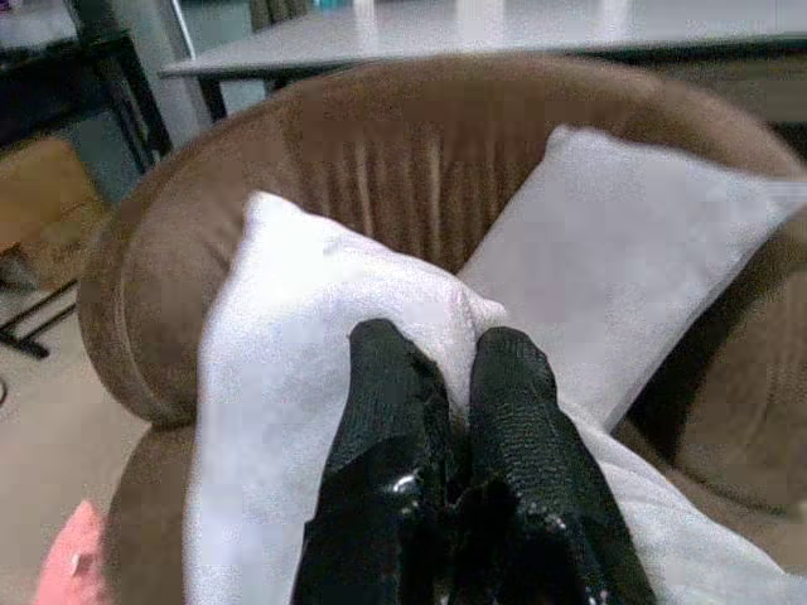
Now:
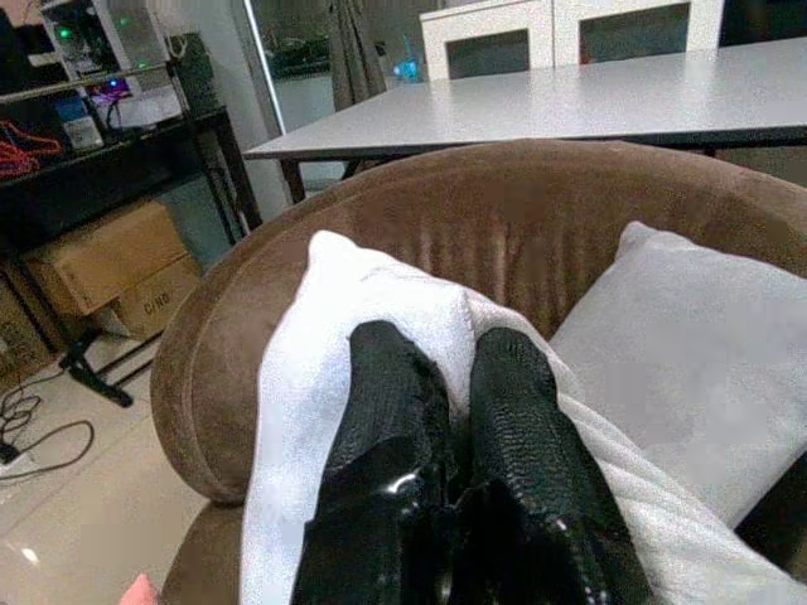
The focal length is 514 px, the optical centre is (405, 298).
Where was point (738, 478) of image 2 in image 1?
[651, 337]
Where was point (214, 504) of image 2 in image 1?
[157, 429]
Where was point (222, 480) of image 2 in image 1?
[163, 399]
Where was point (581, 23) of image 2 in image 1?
out of view
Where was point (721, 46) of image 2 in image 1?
out of view
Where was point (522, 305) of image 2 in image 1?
[457, 214]
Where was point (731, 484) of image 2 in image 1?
[646, 343]
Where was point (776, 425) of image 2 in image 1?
[682, 288]
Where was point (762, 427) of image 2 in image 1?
[671, 292]
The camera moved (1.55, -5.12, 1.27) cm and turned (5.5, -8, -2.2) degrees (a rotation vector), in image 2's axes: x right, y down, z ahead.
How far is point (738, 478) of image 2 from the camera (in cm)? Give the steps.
Same point in image 1: (651, 337)
Lens distortion: small
Corrected for the turn = (651, 337) rotated by (-5.5, 8, 2.2) degrees = (748, 404)
Parallax in y = 404 - 478 = -74 px
Pixels from centre = 404 - 298 = 106 px
Depth = (focal length · move down - pixels from centre · move ahead) / parallax = (514 · (-5.12) - 106 · 1.27) / (-74) = (-2631.68 - 134.62) / (-74) = -2766.3 / (-74) = 37.4 cm
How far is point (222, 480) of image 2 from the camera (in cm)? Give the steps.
Same point in image 1: (163, 399)
Lens distortion: small
Corrected for the turn = (163, 399) rotated by (-5.5, 8, 2.2) degrees = (237, 437)
Parallax in y = 437 - 480 = -43 px
Pixels from centre = 437 - 298 = 139 px
Depth = (focal length · move down - pixels from centre · move ahead) / parallax = (514 · (-5.12) - 139 · 1.27) / (-43) = (-2631.68 - 176.53) / (-43) = -2808.21 / (-43) = 65.3 cm
